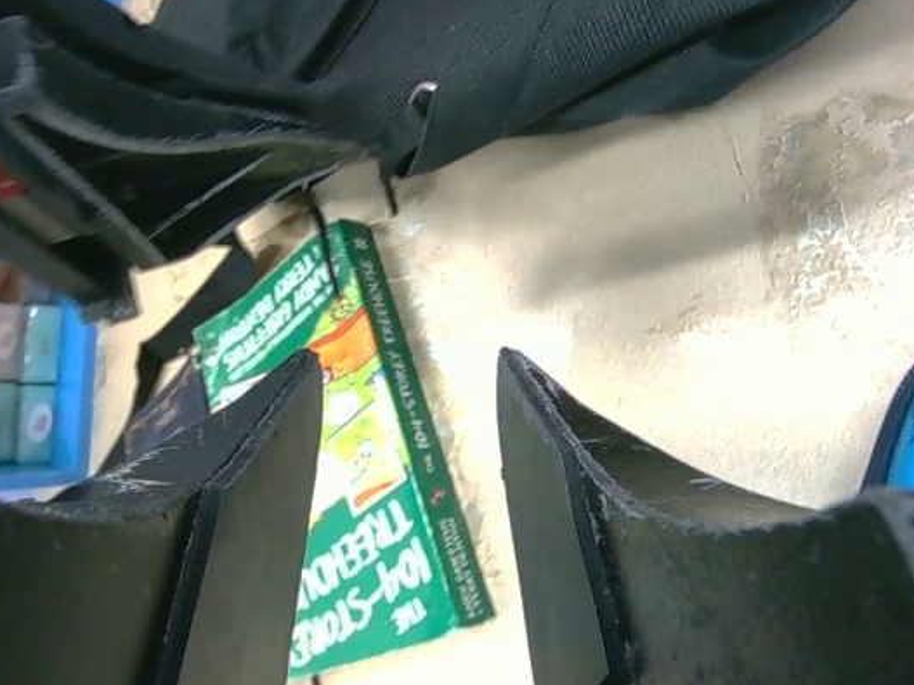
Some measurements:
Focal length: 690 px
Q1. how much further forward from the jaw tips to the green book at (366, 534)
A1. 0.027 metres

Q2. Check: the green book at (366, 534) lies to the left of the end effector? (yes/no)
A2. yes

